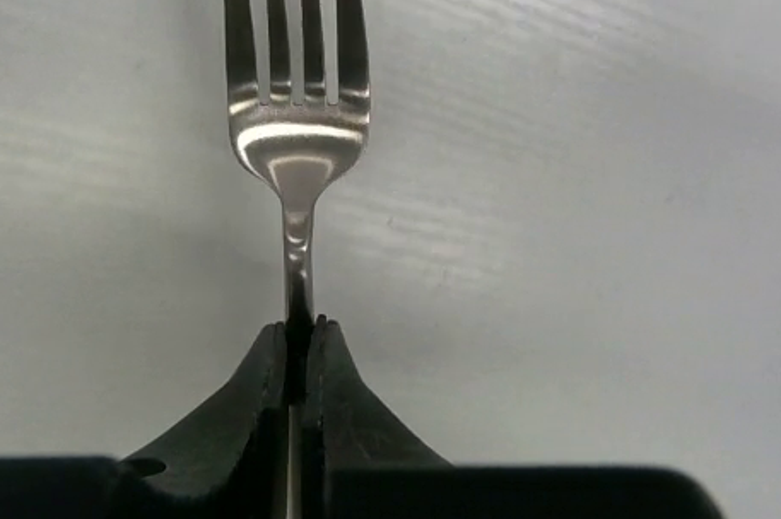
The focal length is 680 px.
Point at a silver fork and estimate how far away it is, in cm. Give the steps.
Position in the image: (296, 144)
Endpoints: (227, 100), (369, 93)
Size in the image = sqrt((369 - 227)^2 + (100 - 93)^2) = 142 px
Physical size: about 2.7 cm
Distance = focal length * physical size / size in the image = 680 * 2.7 / 142 = 12.9 cm
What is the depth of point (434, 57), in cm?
15.1
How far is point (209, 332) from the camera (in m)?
0.17
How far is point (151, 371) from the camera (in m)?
0.17
